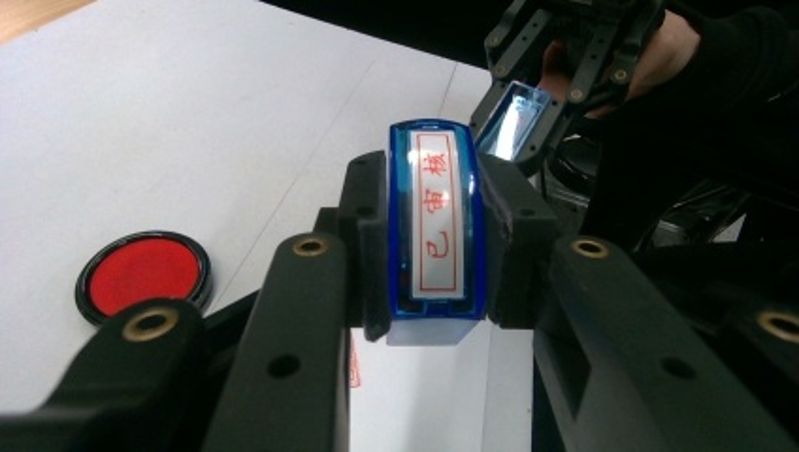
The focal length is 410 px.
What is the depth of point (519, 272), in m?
0.08
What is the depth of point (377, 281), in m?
0.09
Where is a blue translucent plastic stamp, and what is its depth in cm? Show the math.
Position in the image: (436, 253)
Endpoints: (389, 232), (481, 232)
Span in pixels = 481 − 389 = 92 px
Real span ≈ 2.0 cm
Depth = focal length × real span ÷ span in pixels = 410 × 2.0 ÷ 92 = 8.9 cm
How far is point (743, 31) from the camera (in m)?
0.27
